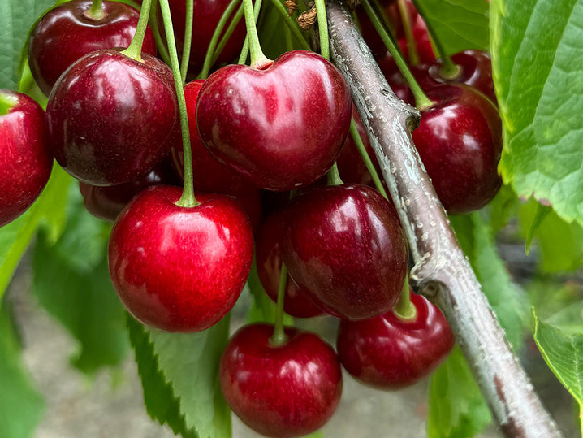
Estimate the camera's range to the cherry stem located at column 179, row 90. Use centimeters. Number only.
18.6
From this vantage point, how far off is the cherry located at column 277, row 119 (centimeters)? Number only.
17.4
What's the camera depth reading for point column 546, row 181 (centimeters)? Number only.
18.2
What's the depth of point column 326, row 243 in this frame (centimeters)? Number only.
18.5
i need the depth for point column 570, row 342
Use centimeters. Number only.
19.8
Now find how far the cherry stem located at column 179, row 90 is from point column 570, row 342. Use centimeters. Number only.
8.6
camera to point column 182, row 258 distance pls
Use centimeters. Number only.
18.4
